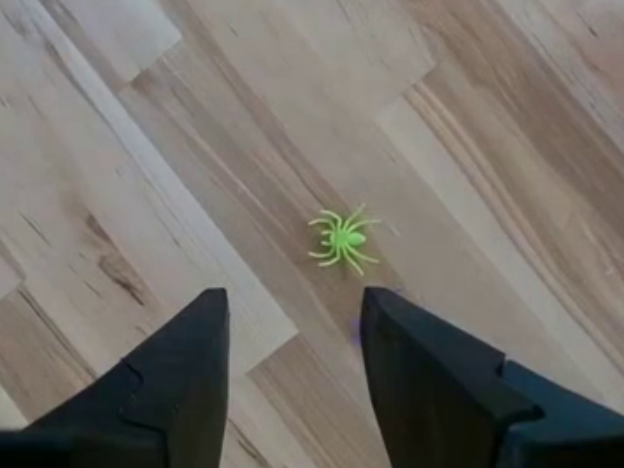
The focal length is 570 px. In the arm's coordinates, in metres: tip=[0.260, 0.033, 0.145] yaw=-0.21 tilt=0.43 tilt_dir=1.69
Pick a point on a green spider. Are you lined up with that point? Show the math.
Green spider: pixel (340, 232)
Going straight down, the gripper lands at: (320, 270)
Gap right in the picture ~ 0.009 m
Gap up in the picture ~ 0.018 m
Picture right, in the arm's axes = (cos(yaw), sin(yaw)) = (cos(-0.21), sin(-0.21)) = (0.978, -0.208)
Picture up, in the arm's axes = (-sin(yaw), cos(yaw)) = (0.208, 0.978)
Move = gap right * picture right + gap up * picture up = 0.009 * (0.978, -0.208) + 0.018 * (0.208, 0.978) = (0.013, 0.016) m
Target = tip + move = (0.260, 0.033) + (0.013, 0.016) = (0.273, 0.049) m
Length of the move = sqrt(0.013**2 + 0.016**2) = 0.021 m
Lined up (within 0.02 m)? 0.021 >= 0.02, so no
